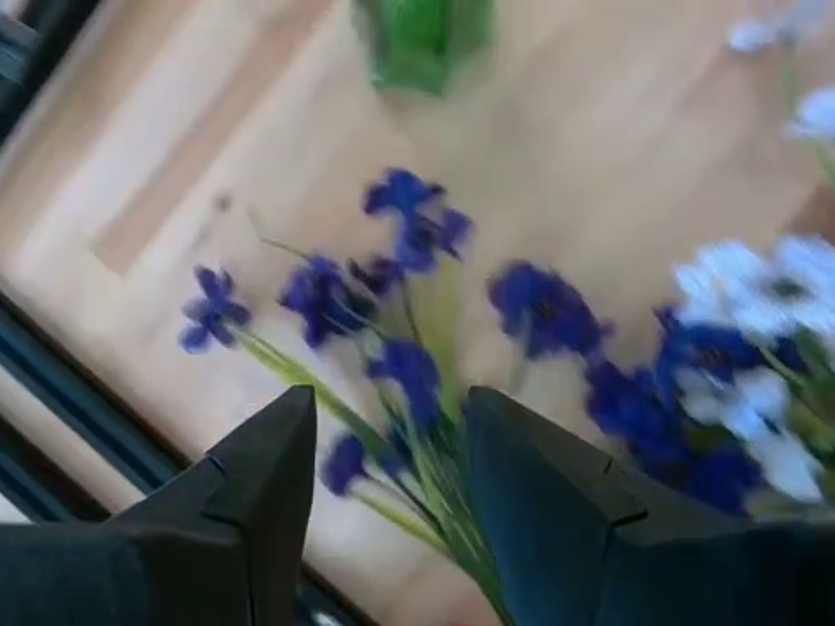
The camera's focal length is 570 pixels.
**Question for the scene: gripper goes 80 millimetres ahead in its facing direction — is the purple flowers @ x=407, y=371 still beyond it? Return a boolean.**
true

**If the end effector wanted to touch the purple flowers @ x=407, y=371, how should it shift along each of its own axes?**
right by 2 centimetres, down by 6 centimetres, forward by 14 centimetres

